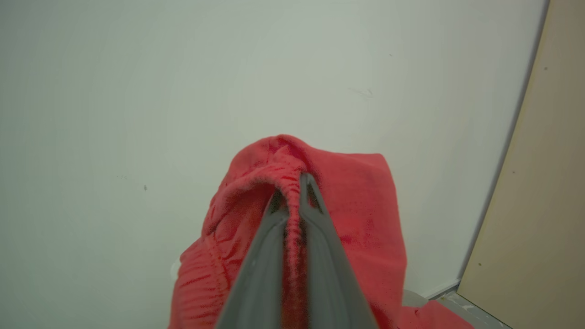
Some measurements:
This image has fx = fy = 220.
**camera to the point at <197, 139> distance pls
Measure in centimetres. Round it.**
39 centimetres.

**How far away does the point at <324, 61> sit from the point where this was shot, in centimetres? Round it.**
48 centimetres.

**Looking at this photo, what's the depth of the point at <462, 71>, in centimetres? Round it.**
71 centimetres.

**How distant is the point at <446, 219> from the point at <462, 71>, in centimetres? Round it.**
54 centimetres.

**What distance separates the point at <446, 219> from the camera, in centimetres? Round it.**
86 centimetres.

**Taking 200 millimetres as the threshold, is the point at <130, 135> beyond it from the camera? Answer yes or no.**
Yes.

